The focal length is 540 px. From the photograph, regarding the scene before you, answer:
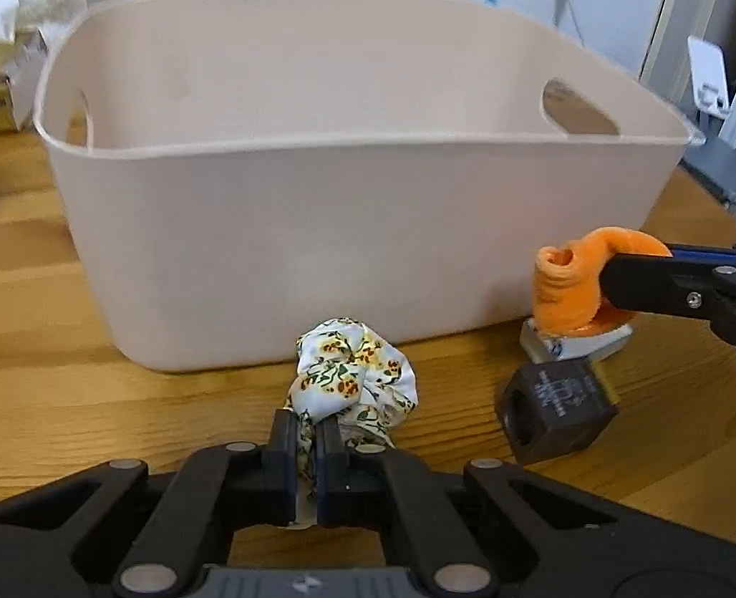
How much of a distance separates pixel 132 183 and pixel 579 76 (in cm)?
26.9

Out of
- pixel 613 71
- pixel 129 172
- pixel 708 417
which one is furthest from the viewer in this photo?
pixel 613 71

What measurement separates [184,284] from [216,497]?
10.1 cm

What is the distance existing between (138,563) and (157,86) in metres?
0.288

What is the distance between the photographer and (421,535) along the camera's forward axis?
71 millimetres

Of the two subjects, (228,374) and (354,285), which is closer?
(354,285)

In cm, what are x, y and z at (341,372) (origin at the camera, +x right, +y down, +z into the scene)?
(-0.7, 2.0, 14.6)

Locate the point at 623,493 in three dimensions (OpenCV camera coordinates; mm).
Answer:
(114, 84, 204)

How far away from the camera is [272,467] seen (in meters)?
0.101

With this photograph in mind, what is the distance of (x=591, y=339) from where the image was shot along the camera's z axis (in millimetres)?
246

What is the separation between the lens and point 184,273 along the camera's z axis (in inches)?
6.41

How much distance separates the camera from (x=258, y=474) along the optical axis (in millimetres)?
99

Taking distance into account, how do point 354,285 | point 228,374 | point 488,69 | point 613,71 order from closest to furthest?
point 354,285 → point 228,374 → point 613,71 → point 488,69

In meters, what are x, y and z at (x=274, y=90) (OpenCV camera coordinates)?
(-0.056, -0.131, 0.314)

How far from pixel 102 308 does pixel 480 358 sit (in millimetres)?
165

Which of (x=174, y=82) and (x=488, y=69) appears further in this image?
(x=488, y=69)

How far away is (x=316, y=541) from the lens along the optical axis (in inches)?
6.85

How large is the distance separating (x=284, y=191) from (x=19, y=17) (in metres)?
0.383

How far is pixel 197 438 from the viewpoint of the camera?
0.638 ft

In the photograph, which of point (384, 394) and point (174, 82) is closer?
point (384, 394)

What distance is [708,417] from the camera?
240 mm

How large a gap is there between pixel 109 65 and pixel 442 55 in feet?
0.700

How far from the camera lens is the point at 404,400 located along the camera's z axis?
14.6cm
